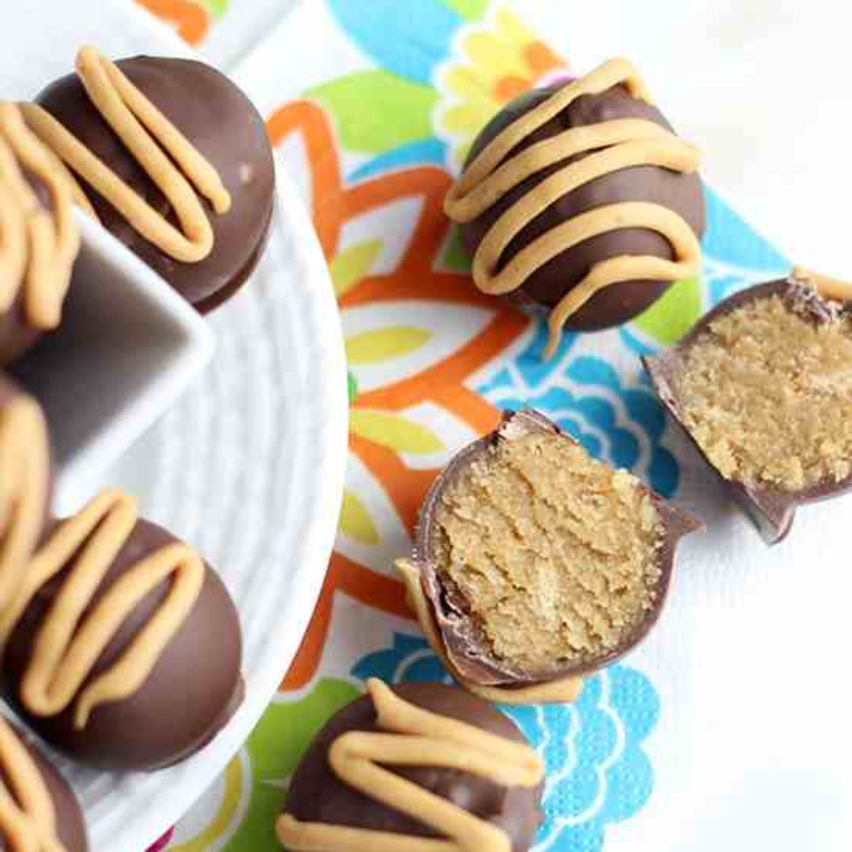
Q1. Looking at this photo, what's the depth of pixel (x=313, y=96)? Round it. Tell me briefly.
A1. Measured from the camera, pixel (x=313, y=96) is 0.27 m away.

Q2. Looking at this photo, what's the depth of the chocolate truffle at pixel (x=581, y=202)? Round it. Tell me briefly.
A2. Measured from the camera, the chocolate truffle at pixel (x=581, y=202) is 0.25 m away.

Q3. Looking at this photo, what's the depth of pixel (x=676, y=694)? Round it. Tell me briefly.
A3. Measured from the camera, pixel (x=676, y=694) is 0.26 m away.

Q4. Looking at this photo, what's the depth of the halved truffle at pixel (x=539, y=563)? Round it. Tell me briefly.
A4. Measured from the camera, the halved truffle at pixel (x=539, y=563) is 0.25 m away.

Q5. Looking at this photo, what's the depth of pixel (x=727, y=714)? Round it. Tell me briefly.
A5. Measured from the camera, pixel (x=727, y=714) is 0.26 m away.

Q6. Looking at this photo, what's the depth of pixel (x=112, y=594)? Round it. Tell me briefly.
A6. Measured from the camera, pixel (x=112, y=594) is 0.20 m away.

